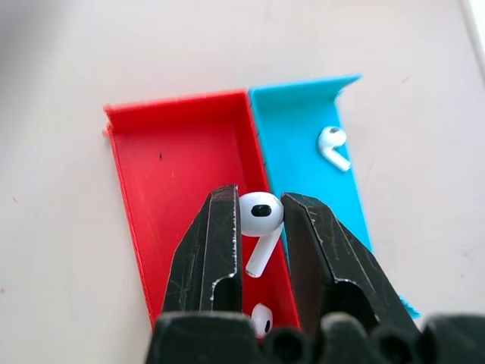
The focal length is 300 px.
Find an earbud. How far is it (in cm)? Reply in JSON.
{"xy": [332, 138], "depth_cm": 18.9}
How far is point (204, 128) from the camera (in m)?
0.180
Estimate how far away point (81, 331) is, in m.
0.154
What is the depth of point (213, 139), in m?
0.181
